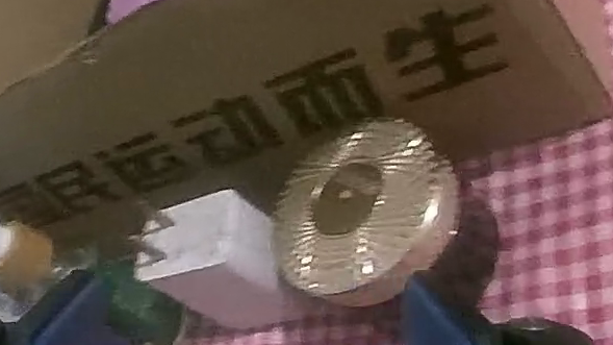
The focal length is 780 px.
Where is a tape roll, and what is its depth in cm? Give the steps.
Position in the image: (367, 211)
Endpoints: (287, 283), (437, 151)
Apparent size = sqrt((437 - 287)**2 + (283 - 151)**2) = 200 px
Real size ~ 5.6 cm
Distance = focal length * real size / apparent size = 780 * 5.6 / 200 = 21.8 cm
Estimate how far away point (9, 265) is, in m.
0.254
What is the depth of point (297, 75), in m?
0.219
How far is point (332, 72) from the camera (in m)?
0.216
